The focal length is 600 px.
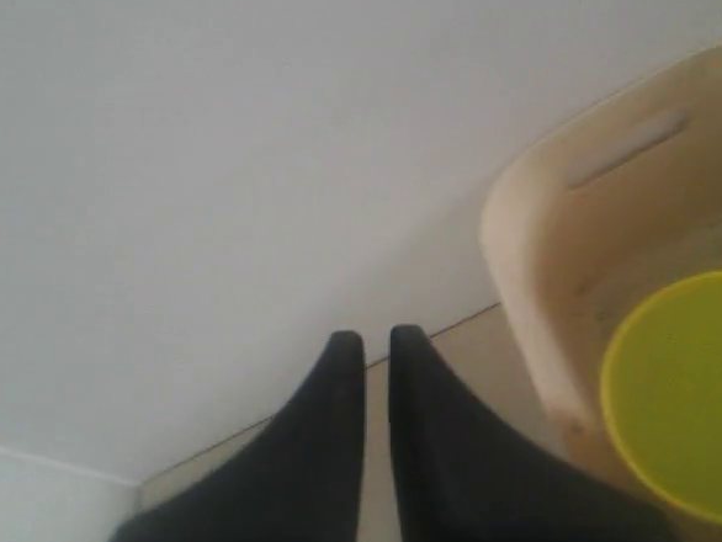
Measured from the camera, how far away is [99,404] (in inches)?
19.39

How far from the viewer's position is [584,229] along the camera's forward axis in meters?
0.39

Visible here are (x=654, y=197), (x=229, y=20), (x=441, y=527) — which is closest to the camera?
(x=441, y=527)

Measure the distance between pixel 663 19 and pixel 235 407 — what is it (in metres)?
0.43

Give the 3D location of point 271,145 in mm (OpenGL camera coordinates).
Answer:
(-47, 66, -316)

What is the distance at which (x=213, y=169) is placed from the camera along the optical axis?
1.057ft

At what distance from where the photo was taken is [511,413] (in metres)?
0.43

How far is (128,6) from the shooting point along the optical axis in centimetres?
24.6

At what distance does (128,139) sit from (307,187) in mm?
97

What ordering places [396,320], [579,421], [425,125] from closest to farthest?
1. [579,421]
2. [425,125]
3. [396,320]

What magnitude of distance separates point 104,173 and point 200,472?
13.50 inches

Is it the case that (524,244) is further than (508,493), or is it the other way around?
(524,244)

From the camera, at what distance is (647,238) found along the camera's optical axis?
40.7 centimetres

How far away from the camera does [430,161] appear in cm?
34.4

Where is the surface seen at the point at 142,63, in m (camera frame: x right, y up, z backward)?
(-0.097, 0.092, -0.267)

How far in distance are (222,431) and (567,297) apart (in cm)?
33.2

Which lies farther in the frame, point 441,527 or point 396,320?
point 396,320

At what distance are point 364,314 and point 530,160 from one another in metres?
0.18

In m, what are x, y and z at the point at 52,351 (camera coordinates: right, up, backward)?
(-0.211, -0.055, -0.426)

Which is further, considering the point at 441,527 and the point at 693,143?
the point at 693,143

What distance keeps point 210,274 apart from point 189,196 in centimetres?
7.1

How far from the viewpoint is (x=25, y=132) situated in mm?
285

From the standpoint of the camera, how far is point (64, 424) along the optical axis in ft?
1.66
